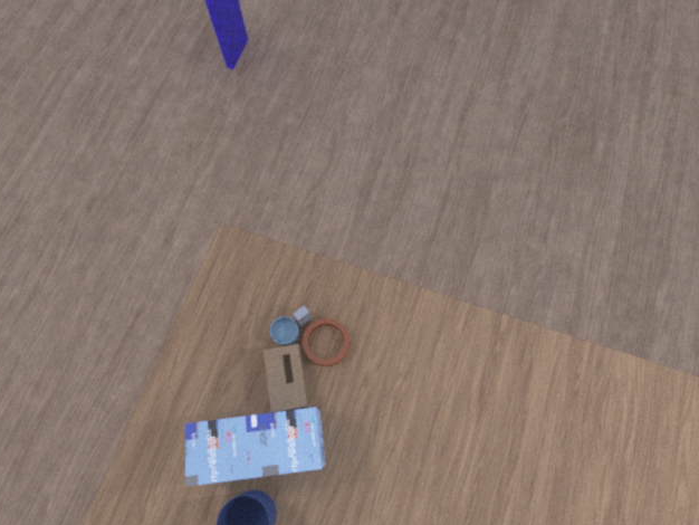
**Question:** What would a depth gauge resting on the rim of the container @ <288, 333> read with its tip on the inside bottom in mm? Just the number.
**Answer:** 26

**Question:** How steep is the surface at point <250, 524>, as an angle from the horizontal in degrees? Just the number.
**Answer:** 0

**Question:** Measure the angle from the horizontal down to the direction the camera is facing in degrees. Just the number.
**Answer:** 71

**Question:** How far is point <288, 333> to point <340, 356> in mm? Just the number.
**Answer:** 123

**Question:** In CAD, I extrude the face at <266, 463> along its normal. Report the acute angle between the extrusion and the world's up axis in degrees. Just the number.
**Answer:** 0

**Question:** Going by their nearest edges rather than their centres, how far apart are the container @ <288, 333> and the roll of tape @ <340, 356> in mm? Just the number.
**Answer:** 12

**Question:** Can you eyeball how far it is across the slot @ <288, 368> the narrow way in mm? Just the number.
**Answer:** 16

